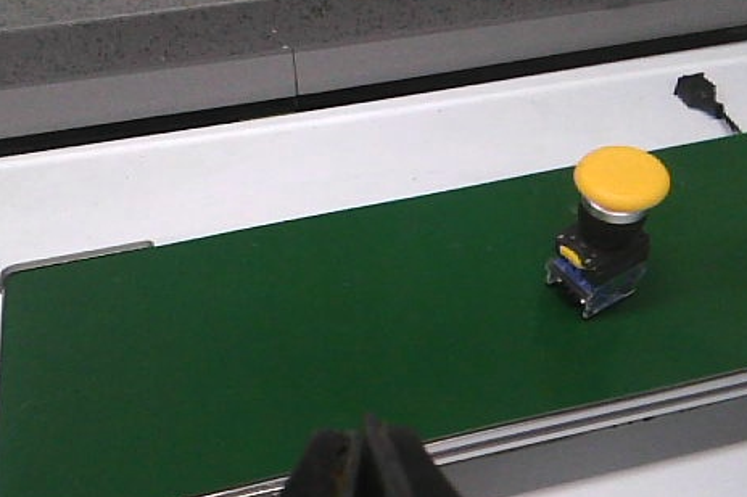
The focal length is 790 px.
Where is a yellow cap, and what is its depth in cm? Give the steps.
Location: (622, 179)
Opposite edges: (575, 179), (668, 179)
Size in the image = 668 - 575 = 93 px
Real size ≈ 3.7 cm
Distance = focal length · real size / size in the image = 790 · 3.7 / 93 = 31.4 cm
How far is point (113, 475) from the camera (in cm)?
33.3
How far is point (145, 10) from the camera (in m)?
0.514
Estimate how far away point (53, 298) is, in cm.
39.6
